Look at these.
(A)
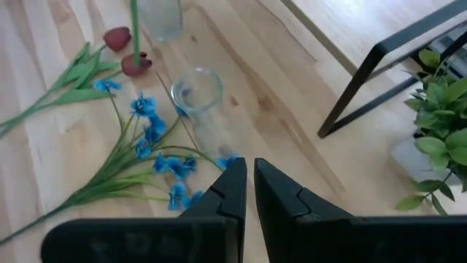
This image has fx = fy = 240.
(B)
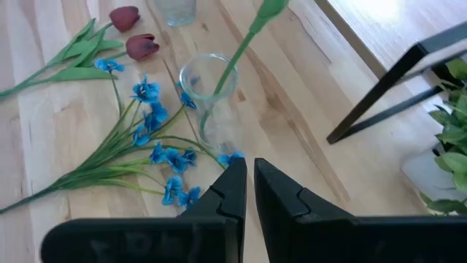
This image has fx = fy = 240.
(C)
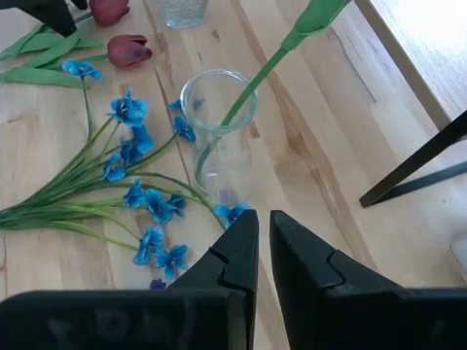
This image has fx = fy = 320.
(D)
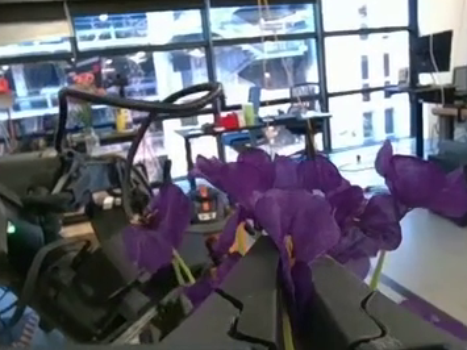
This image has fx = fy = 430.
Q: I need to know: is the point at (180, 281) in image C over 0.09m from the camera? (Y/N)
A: N.
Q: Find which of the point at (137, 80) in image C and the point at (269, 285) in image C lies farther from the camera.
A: point at (137, 80) in image C
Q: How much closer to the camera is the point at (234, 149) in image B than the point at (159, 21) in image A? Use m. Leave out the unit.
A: 0.054
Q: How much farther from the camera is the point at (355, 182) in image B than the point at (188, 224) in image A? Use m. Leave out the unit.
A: 0.257
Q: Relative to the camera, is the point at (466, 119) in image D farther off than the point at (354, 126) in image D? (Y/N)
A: N.
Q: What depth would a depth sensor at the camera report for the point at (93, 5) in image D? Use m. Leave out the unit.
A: 4.499
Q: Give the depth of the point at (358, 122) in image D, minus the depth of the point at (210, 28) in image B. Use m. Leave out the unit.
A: 4.666
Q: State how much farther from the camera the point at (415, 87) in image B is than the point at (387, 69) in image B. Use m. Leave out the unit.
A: 0.157
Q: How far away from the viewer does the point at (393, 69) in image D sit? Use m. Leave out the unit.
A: 5.052
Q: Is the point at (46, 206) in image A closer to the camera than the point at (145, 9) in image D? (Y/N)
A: Y.
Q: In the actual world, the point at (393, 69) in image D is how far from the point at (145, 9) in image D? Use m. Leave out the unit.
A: 2.925
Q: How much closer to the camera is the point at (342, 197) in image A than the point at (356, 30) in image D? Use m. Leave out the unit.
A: 4.676
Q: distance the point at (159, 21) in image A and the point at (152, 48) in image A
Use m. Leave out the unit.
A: 0.058
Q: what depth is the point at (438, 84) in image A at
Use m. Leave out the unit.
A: 0.213
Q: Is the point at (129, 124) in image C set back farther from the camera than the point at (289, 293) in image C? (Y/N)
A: Y.
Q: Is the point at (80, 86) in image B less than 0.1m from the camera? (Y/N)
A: N.
